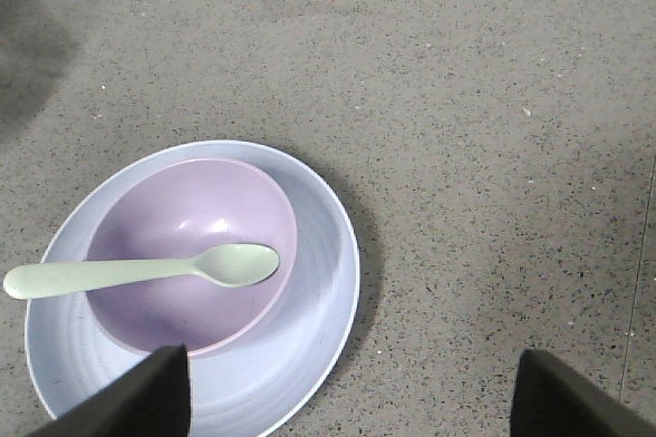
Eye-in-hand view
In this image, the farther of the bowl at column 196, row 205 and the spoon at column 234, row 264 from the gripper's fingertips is the bowl.
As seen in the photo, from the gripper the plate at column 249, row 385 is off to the left.
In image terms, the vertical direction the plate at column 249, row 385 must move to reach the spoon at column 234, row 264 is up.
